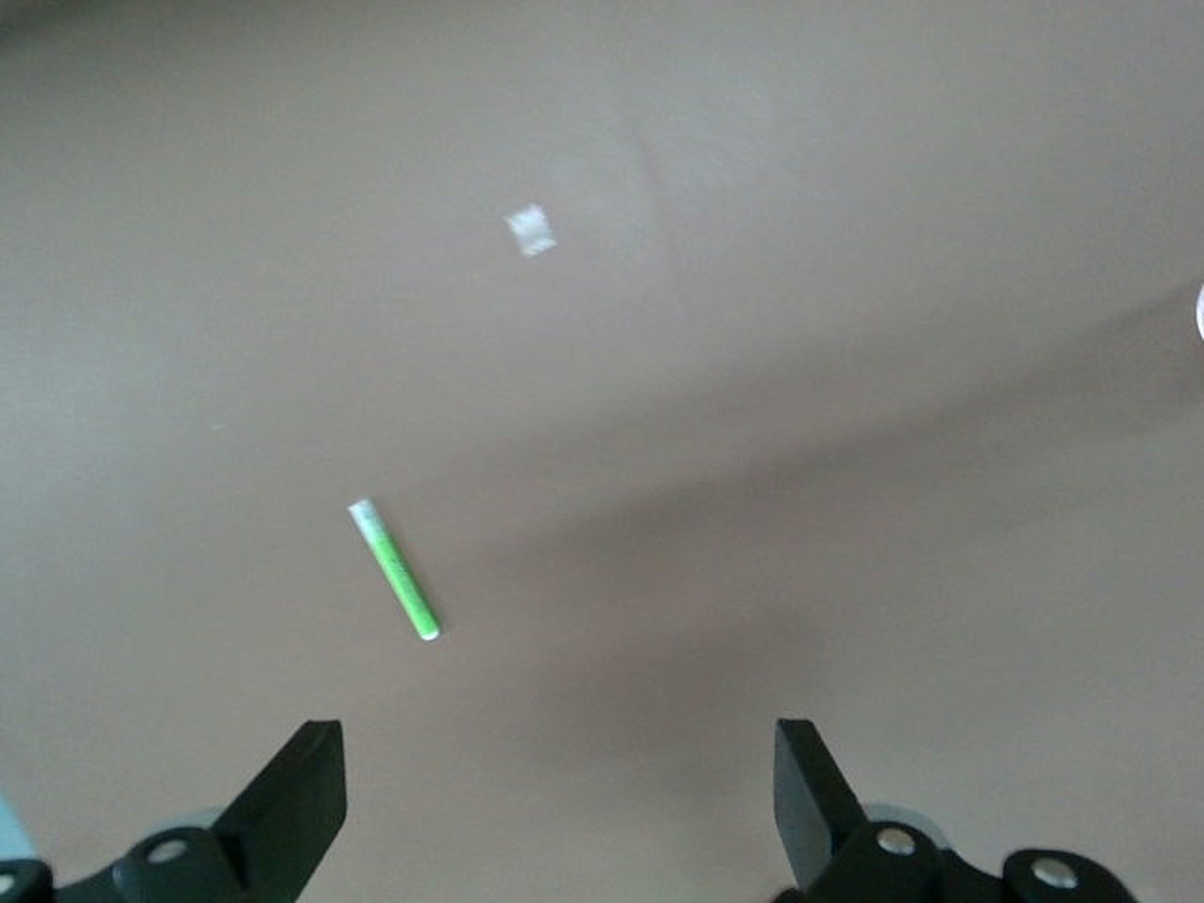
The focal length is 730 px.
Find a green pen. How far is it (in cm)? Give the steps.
Location: (365, 516)
Edge pixels: (357, 501), (434, 637)
Apparent size = sqrt((434 - 357)^2 + (637 - 501)^2) = 156 px
True size: about 13.4 cm
Distance from the camera = focal length * true size / apparent size = 730 * 13.4 / 156 = 62.7 cm
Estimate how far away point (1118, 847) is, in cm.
62.6
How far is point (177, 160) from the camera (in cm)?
54.2
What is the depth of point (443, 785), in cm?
66.9
